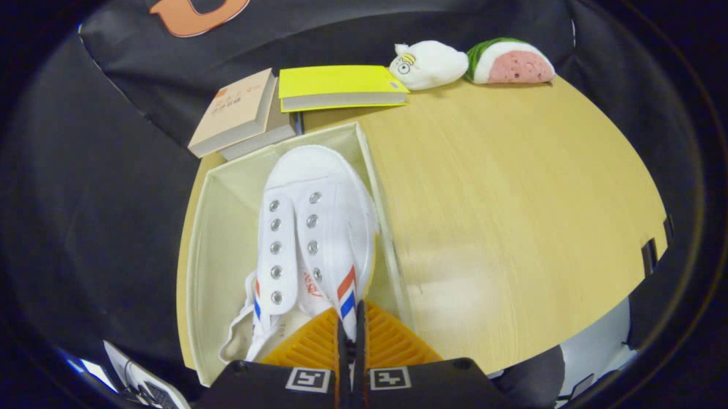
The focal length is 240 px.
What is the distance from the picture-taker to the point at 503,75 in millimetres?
415

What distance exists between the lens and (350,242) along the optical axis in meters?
0.140

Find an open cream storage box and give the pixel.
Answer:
(216, 232)

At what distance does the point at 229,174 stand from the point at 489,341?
423 mm

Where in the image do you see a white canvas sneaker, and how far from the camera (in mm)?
[309,238], 145 mm

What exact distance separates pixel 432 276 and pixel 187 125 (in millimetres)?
935

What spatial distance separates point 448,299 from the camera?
10.67 inches

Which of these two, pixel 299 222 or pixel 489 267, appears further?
pixel 489 267

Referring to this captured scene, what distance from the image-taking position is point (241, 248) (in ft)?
0.929

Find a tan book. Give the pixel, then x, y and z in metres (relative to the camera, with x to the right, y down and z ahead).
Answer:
(235, 110), at (-0.249, -0.216, 0.381)

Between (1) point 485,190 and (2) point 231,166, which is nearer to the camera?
(2) point 231,166

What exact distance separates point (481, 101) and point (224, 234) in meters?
0.582

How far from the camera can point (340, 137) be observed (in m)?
0.253

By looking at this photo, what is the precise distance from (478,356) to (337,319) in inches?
9.68

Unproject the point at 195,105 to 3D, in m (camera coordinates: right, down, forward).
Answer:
(-0.576, -0.402, 0.589)

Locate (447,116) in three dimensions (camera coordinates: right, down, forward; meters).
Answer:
(0.176, -0.211, 0.440)

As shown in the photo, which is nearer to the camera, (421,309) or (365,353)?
(365,353)

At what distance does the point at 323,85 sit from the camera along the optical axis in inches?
16.58

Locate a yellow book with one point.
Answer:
(339, 85)

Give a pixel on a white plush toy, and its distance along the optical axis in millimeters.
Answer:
[428, 64], 413 millimeters

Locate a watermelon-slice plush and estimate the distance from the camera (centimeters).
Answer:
(510,61), 37.4 centimeters

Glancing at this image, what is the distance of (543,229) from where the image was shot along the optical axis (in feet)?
0.925

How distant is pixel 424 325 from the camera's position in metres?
0.260
